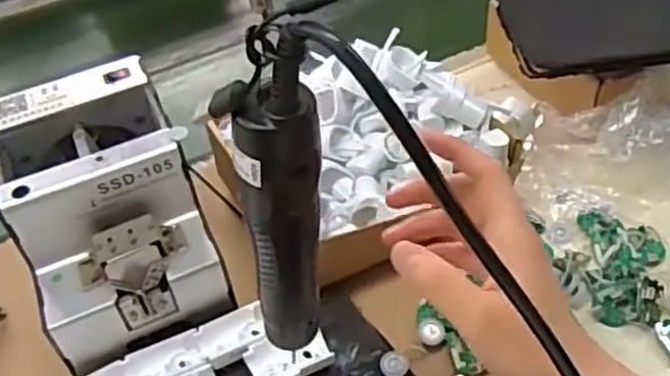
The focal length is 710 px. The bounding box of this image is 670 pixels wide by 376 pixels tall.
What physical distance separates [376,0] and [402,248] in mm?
878

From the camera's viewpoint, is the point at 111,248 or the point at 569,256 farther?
the point at 569,256

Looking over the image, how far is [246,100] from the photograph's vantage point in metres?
0.297

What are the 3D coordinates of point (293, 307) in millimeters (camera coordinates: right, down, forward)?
(-23, 67, 404)

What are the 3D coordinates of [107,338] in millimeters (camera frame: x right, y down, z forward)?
(-163, 108, 520)

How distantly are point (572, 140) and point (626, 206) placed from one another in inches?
3.38

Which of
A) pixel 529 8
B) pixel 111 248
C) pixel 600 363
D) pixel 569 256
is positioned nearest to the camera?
pixel 600 363

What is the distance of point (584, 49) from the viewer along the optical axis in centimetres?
58.3

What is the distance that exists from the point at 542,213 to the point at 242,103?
14.85 inches

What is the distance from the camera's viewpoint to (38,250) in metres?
0.503

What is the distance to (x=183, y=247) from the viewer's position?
0.516 m

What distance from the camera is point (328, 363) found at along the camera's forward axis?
0.505 metres

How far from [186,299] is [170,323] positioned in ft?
0.075

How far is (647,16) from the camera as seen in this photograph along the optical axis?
60.3 cm

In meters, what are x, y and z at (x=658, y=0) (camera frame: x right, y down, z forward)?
(0.286, -0.166, 0.616)

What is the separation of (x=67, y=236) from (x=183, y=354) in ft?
0.385

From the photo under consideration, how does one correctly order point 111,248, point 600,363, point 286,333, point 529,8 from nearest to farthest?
point 600,363, point 286,333, point 111,248, point 529,8

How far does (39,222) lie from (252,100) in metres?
0.265

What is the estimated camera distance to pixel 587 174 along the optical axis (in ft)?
2.022

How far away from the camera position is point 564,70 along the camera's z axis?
0.580 meters

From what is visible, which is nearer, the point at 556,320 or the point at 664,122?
the point at 556,320

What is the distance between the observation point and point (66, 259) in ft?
1.664

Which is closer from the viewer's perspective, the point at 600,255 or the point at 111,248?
the point at 111,248
